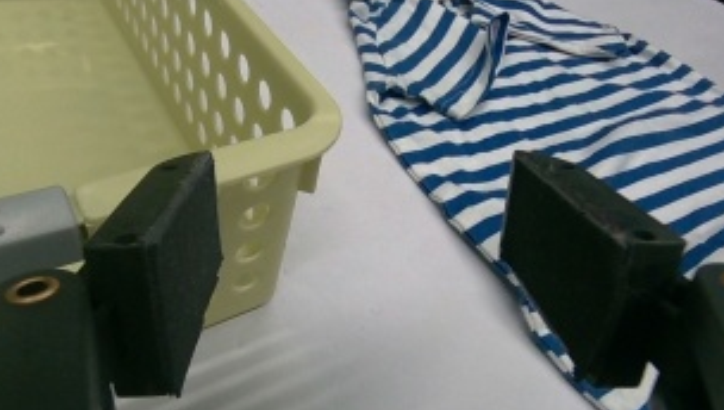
Q: What's the as-the-crow-flies distance from the romper near (596, 106) to the basket near (239, 70)? (Unit: inches)
A: 10 inches.
Q: Say the depth of the romper near (596, 106). (Unit: inches)
A: 13 inches.
Q: How far does the surface at (691, 299) sit from the surface at (489, 77)? (Unit: inches)
A: 10 inches.
Q: Quick one: the basket near (239, 70) nearer the lens than the surface at (489, 77)? Reply YES or NO.
A: YES.
Q: Quick sanity check: the surface at (263, 189) more than 8 inches out from the camera? Reply YES or NO.
A: NO.
Q: Camera distance of the surface at (489, 241)? (Unit: inches)
A: 9 inches.
Q: Is the surface at (606, 129) more distant from the camera than 7.9 inches? Reply YES or NO.
A: YES.
Q: What's the range from the camera to the surface at (389, 175)? (Unit: inches)
A: 10 inches.
